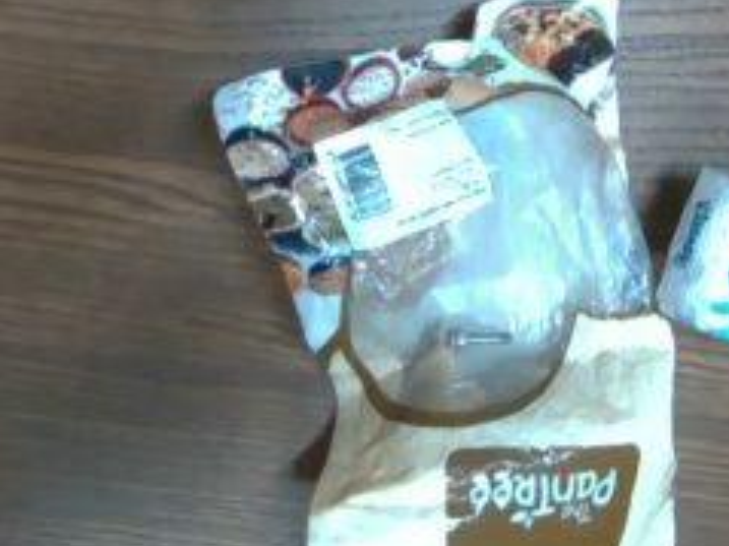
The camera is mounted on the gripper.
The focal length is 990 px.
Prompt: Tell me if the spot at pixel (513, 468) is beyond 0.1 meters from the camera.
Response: Yes

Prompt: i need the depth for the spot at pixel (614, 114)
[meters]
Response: 0.362 meters, roughly.

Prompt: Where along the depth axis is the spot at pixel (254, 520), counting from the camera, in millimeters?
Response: Around 380 millimeters.

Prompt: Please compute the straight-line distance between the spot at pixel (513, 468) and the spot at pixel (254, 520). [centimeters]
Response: Roughly 10.5 centimeters in a straight line.

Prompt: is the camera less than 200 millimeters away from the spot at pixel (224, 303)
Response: No

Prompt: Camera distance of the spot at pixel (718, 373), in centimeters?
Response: 38.4 centimeters, roughly.

